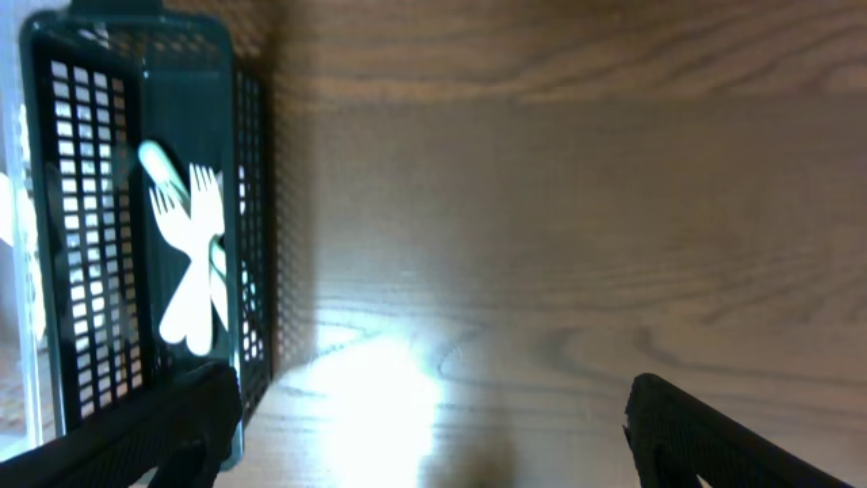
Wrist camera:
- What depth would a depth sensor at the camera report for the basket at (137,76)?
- 33.6 centimeters or so.
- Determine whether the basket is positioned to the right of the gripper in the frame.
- No
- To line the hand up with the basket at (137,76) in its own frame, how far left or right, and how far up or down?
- It's 22.7 centimeters to the left and 4.8 centimeters up.
